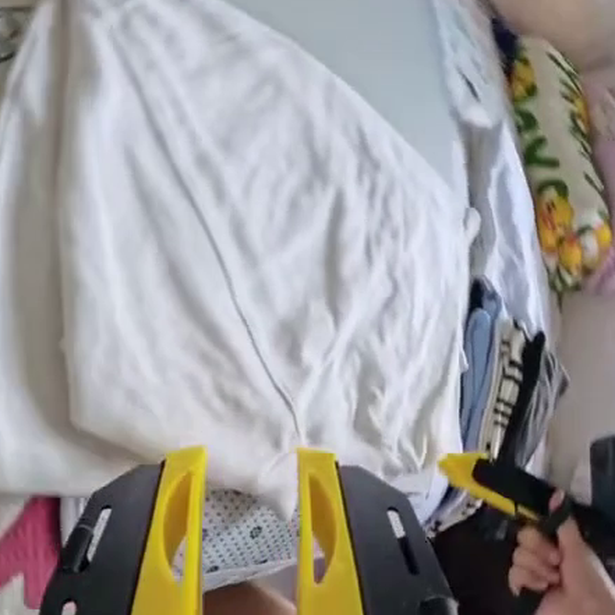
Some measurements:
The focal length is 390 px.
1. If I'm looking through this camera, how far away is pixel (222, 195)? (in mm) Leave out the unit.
233
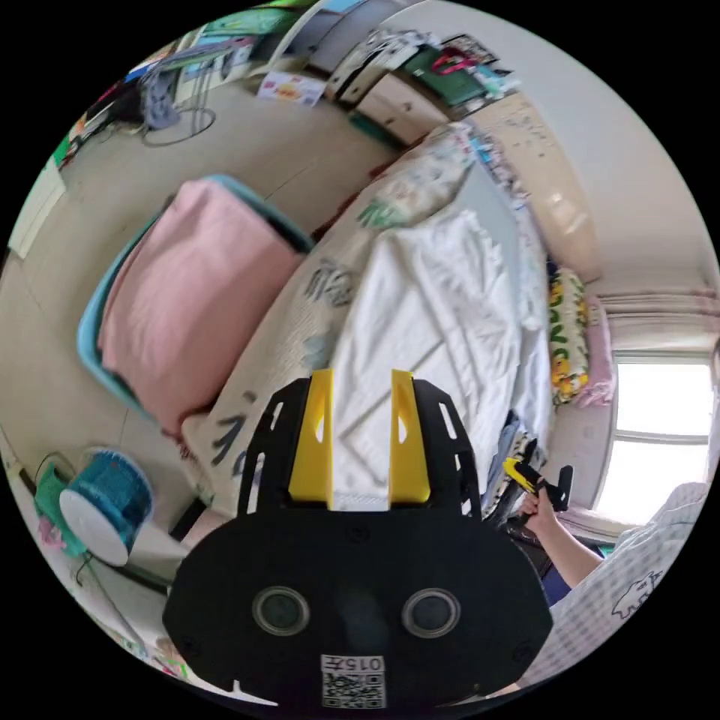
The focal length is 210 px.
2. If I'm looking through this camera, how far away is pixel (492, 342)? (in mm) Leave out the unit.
454
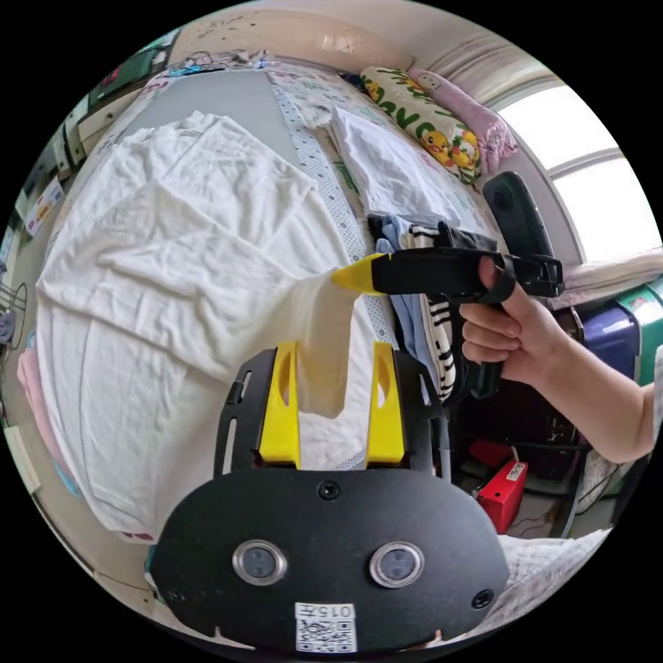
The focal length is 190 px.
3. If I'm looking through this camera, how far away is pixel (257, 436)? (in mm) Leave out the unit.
66
